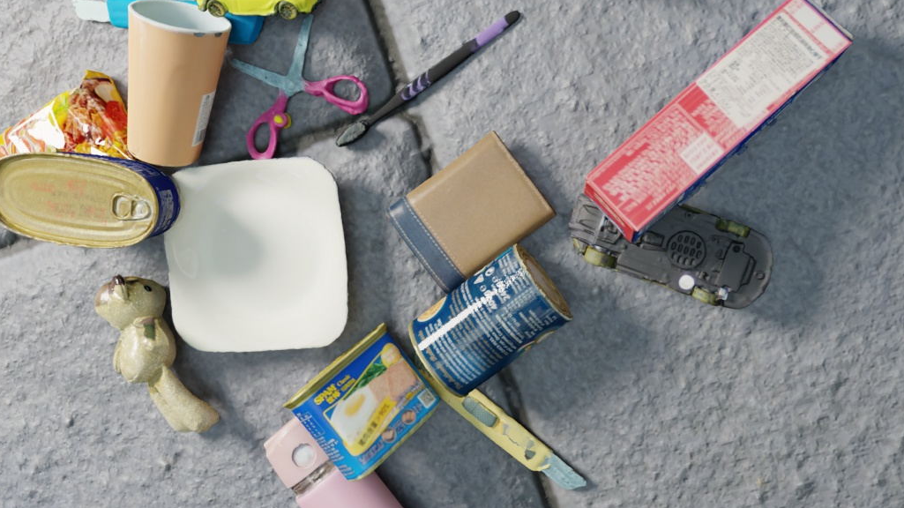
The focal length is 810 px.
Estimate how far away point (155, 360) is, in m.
0.680
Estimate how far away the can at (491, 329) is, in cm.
64.5
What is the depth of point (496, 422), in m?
0.677
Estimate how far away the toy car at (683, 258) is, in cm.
63.1
